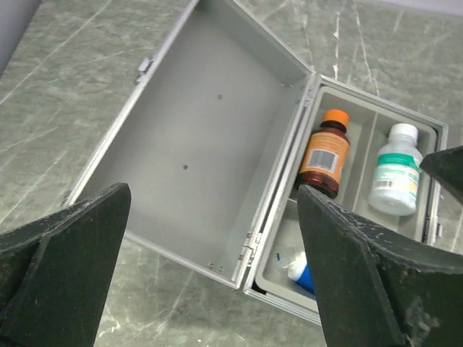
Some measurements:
Operator: How far does the arm still need to advance before the fingertips are even with the orange cap seen at [336, 115]?
1. 18.4 centimetres
2. 34.6 centimetres
Robot: 1.
Operator: From where this photo was taken, how far away is the grey divided tray seen at [207, 138]?
1. 32.3 centimetres
2. 56.4 centimetres
Robot: 1.
Operator: How far ahead of your fingertips is the brown orange-capped bottle seen at [328, 145], counting only the way the gripper faces?
1. 29.3 centimetres
2. 14.1 centimetres
3. 60.9 centimetres
4. 126.4 centimetres
Robot: 2.
Operator: Is the gripper more to the left than the grey divided tray seen at [207, 138] is?
1. No
2. Yes
Robot: 1.
Operator: How far should the hand move laterally to line up with the orange cap seen at [336, 115]?
1. right: 12.1 centimetres
2. left: 12.1 centimetres
Robot: 1.
